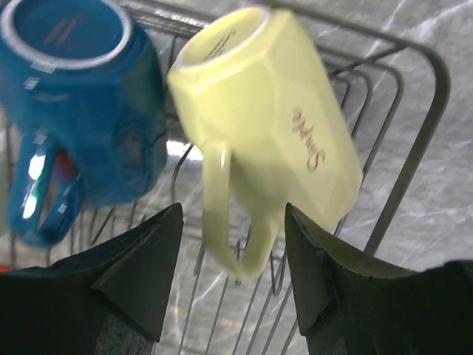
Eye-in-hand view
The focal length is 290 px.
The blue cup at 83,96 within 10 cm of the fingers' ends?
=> Yes
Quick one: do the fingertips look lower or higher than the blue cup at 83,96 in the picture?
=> Lower
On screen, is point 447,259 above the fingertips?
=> No
